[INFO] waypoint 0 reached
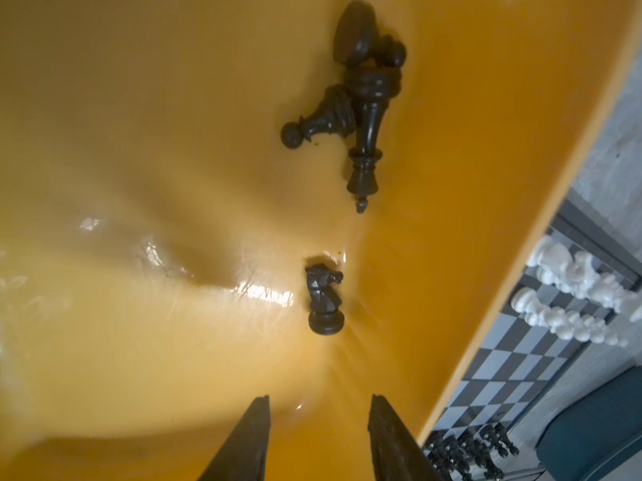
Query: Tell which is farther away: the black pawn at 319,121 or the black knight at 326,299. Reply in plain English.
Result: Comparing how far the black pawn at 319,121 and the black knight at 326,299 are from the camera, the farther is the black knight.
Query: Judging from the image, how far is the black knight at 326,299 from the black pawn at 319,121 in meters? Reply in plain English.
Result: The segment joining the black knight at 326,299 and the black pawn at 319,121 has a length of 0.071 metres.
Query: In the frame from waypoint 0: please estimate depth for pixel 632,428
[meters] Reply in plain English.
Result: The estimated depth of pixel 632,428 from the camera is 0.370 metres.
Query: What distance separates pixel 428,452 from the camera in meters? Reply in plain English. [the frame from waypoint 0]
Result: The scene depth at pixel 428,452 is 0.230 metres.
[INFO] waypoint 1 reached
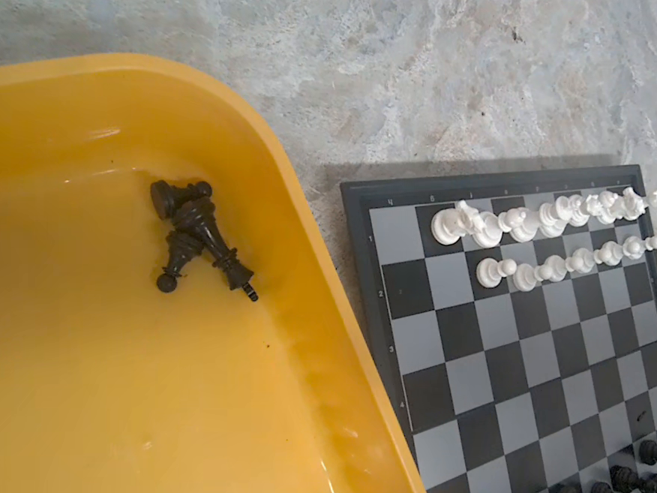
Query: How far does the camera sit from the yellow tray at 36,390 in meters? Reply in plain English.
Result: From the lens, the yellow tray at 36,390 is about 0.219 metres away.
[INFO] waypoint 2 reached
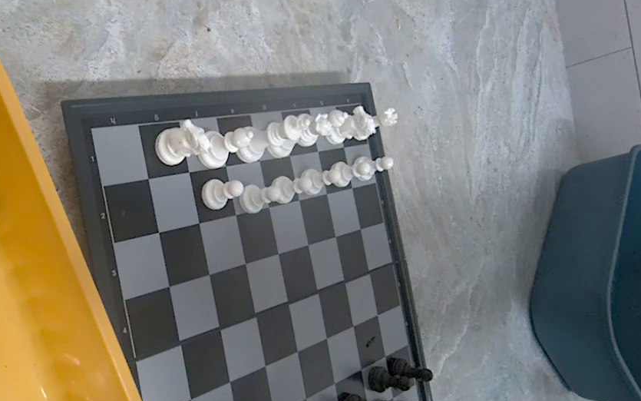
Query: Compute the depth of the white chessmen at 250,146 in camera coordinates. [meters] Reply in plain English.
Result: From the lens, the white chessmen at 250,146 is about 0.302 metres away.
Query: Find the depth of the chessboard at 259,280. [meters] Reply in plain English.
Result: Looking through the camera, the chessboard at 259,280 is about 0.310 metres away.
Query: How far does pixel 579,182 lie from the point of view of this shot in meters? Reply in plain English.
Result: In this image, the depth of pixel 579,182 is roughly 0.676 metres.
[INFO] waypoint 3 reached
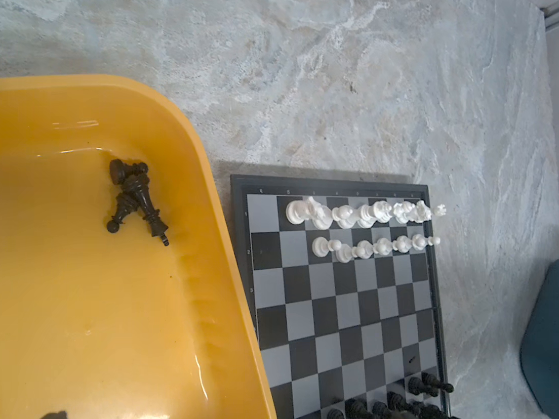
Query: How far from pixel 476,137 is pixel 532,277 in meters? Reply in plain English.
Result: The straight-line distance between pixel 532,277 and pixel 476,137 is 0.231 metres.
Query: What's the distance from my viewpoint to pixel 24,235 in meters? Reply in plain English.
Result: Judging by eye, pixel 24,235 is 0.184 metres from the camera.
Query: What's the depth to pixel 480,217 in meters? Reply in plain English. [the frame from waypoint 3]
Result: The depth of pixel 480,217 is 0.516 metres.
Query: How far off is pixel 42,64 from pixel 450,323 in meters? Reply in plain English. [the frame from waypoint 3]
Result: The actual distance between pixel 450,323 and pixel 42,64 is close to 0.484 metres.
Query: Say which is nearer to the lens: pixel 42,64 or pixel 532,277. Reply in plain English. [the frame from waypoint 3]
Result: Of pixel 42,64 and pixel 532,277, the camera is closer to pixel 42,64.
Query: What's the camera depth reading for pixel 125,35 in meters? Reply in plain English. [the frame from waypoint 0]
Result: The distance from the camera to pixel 125,35 is 0.074 metres.
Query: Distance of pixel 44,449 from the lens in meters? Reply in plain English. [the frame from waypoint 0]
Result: The depth of pixel 44,449 is 0.113 metres.
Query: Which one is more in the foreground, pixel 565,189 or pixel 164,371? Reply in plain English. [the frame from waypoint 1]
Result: Of pixel 565,189 and pixel 164,371, the camera is closer to pixel 164,371.
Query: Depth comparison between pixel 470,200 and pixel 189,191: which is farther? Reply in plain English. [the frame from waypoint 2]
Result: For pixel 470,200 versus pixel 189,191, the deeper object is pixel 470,200.
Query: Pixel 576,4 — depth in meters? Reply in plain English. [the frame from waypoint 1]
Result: The z-distance from the camera to pixel 576,4 is 0.391 metres.
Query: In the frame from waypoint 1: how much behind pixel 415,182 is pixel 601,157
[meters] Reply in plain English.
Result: The front-to-back separation from pixel 415,182 back to pixel 601,157 is 0.092 metres.
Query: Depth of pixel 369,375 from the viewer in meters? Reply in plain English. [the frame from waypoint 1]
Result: The distance from the camera to pixel 369,375 is 0.199 metres.
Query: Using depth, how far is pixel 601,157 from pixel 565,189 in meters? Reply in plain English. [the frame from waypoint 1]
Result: Taking depth into account, pixel 601,157 and pixel 565,189 are 0.079 metres apart.
